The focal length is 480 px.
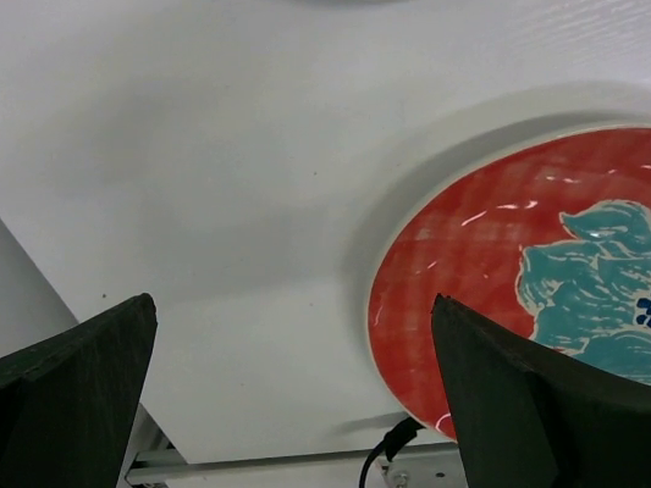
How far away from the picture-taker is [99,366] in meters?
0.108

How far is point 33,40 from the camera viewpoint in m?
0.230

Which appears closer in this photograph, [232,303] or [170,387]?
[232,303]

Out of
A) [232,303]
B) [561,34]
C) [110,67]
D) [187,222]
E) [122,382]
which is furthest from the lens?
[232,303]

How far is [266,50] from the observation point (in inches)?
8.58

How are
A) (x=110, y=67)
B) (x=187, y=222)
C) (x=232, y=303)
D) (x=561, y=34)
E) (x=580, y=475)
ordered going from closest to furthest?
(x=580, y=475) → (x=561, y=34) → (x=110, y=67) → (x=187, y=222) → (x=232, y=303)

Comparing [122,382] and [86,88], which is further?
[86,88]

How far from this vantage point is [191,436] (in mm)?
384

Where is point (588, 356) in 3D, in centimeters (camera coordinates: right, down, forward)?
(14.9, 6.4, 27.3)

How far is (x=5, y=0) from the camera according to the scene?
222 millimetres

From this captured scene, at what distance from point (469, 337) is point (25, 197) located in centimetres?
27.6

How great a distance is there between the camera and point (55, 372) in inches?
3.51

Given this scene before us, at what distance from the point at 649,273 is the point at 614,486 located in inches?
8.53

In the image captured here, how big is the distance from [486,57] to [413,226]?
0.261 ft

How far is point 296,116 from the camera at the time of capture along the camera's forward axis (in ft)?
0.764

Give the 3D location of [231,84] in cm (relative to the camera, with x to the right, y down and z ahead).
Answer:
(-4.5, -7.6, 22.9)

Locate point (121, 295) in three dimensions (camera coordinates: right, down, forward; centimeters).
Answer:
(-13.5, 3.4, 31.3)

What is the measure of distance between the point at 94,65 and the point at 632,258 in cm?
28.1

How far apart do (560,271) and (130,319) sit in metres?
0.210

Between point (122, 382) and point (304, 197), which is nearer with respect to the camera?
point (122, 382)

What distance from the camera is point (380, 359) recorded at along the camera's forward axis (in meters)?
0.273

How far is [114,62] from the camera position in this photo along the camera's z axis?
0.756 feet

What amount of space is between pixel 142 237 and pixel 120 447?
184 mm
